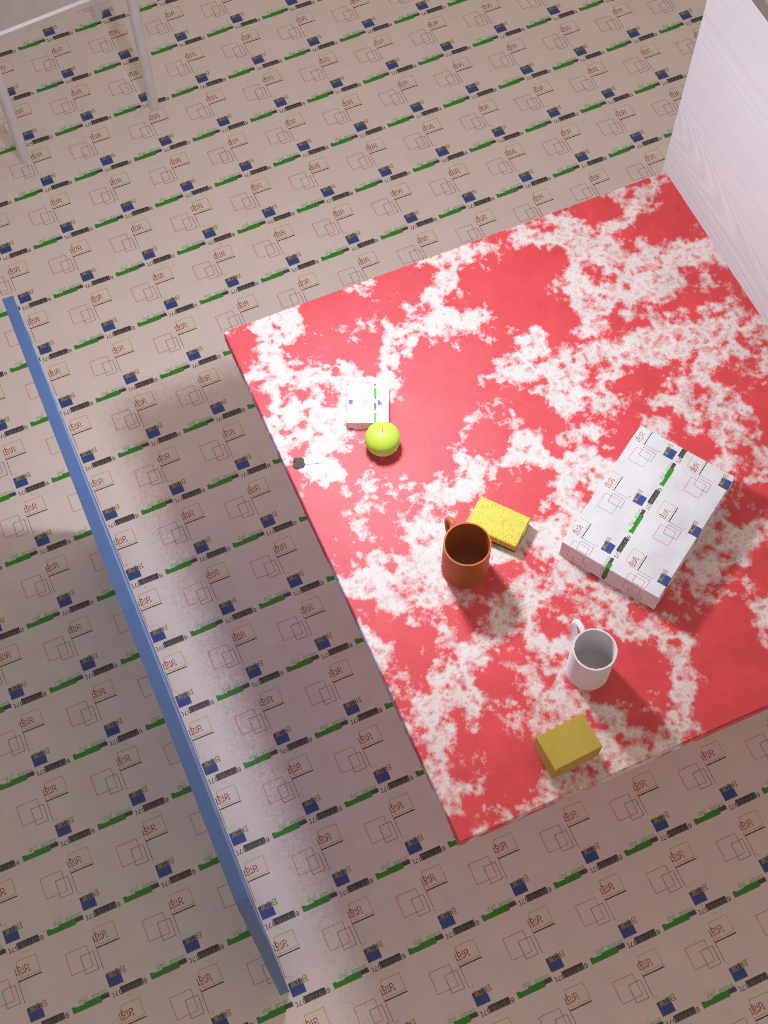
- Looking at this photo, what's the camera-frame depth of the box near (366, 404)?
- It's about 2.76 m away.
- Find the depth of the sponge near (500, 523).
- Estimated at 2.65 m.
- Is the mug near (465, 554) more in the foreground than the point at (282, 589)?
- Yep.
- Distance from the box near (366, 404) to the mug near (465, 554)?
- Close to 0.36 m.
